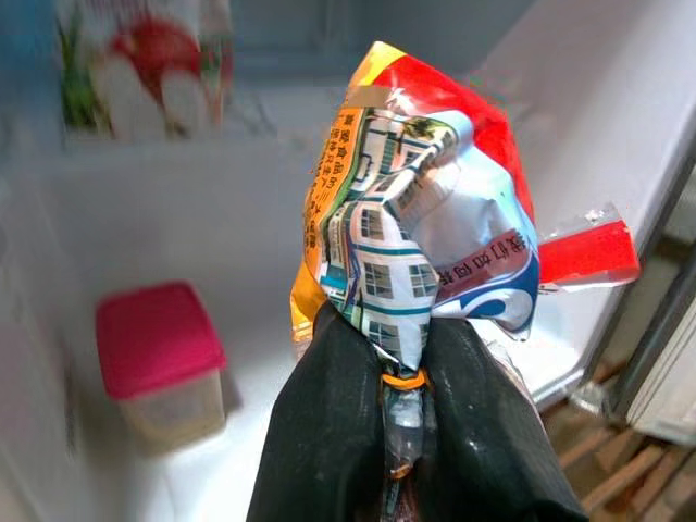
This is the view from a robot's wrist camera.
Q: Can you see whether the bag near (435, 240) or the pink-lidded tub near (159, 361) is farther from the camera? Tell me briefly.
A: The pink-lidded tub, I'd say.
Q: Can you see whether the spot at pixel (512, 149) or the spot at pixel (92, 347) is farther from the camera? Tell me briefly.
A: The spot at pixel (92, 347), I'd say.
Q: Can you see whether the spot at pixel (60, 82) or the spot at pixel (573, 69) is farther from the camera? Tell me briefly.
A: The spot at pixel (573, 69), I'd say.
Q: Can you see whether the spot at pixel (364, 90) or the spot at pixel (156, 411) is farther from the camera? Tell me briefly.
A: The spot at pixel (156, 411), I'd say.
